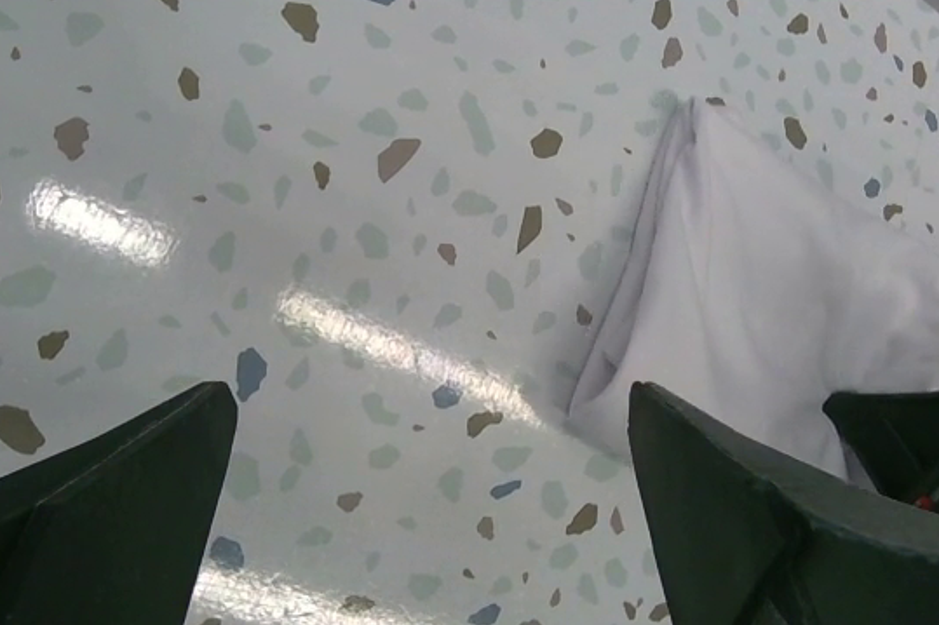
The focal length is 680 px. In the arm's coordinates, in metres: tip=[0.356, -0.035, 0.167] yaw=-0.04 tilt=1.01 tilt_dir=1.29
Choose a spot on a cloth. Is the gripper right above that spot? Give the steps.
Cloth: at (765, 298)
Spot straight below the gripper: (314, 383)
Offset right in the image ≈ 0.255 m
Offset up in the image ≈ 0.047 m
Image right, in the arm's axes = (cos(yaw), sin(yaw)) = (cos(-0.04), sin(-0.04)) = (0.999, -0.040)
Image up, in the arm's axes = (-sin(yaw), cos(yaw)) = (0.040, 0.999)
Move = offset right · image right + offset up · image up = 0.255 · (0.999, -0.040) + 0.047 · (0.040, 0.999) = (0.257, 0.037) m
Goal = tip + move = (0.356, -0.035) + (0.257, 0.037) = (0.613, 0.002) m
Distance to move = √(0.257² + 0.037²) = 0.260 m
Lined up (within 0.02 m)? 0.260 ≥ 0.02, so no
